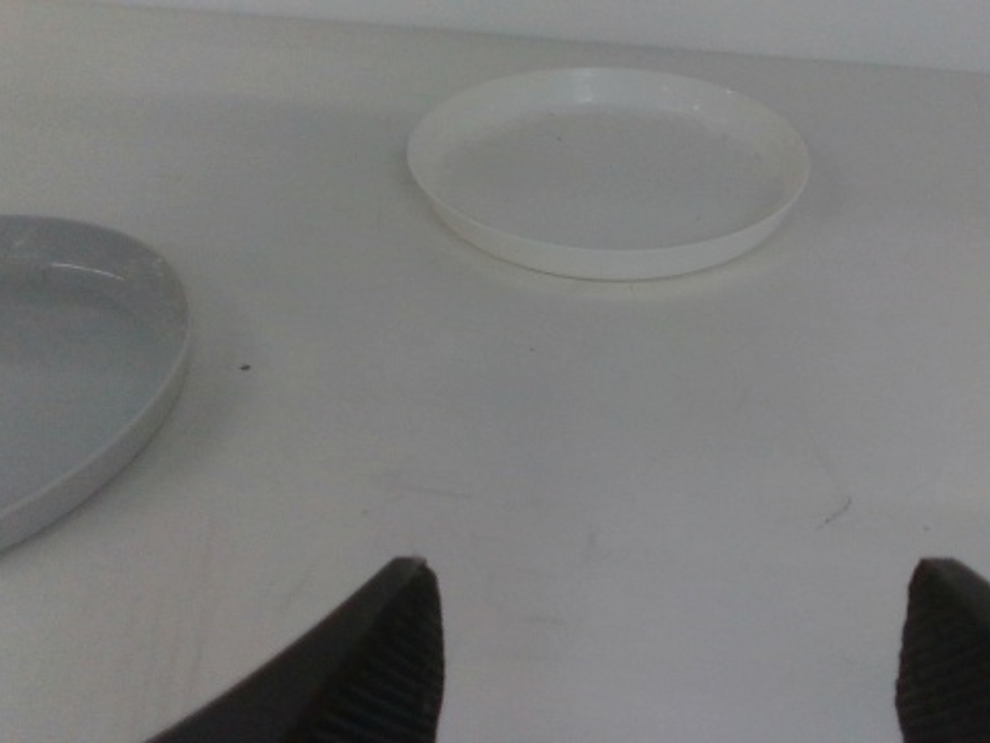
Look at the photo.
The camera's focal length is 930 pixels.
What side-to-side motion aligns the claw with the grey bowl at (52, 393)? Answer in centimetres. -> 20.7 left
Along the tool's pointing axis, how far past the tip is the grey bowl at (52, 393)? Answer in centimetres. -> 20.0
